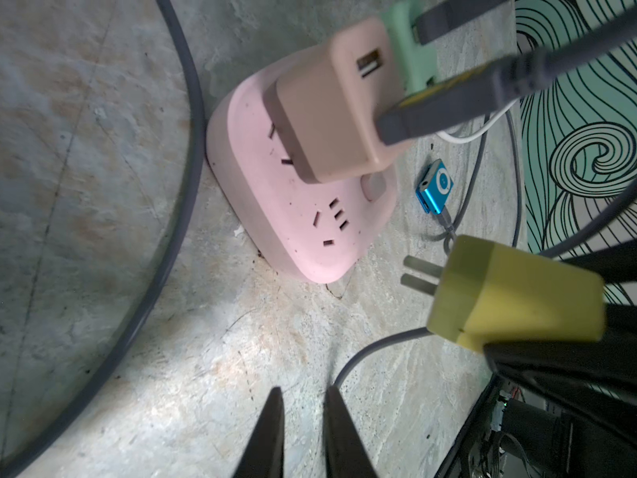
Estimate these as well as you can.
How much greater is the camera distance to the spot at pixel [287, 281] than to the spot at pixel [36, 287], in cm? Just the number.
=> 7.0
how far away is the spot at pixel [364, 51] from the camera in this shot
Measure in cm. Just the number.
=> 8.3
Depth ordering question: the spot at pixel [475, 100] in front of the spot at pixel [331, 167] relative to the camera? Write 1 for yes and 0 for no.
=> 1
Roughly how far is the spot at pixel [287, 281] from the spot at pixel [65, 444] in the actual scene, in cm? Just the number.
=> 10.9
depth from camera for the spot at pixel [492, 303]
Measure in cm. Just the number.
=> 9.2
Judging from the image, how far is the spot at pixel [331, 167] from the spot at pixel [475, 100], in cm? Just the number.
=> 5.1
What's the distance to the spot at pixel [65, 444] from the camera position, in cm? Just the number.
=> 9.0
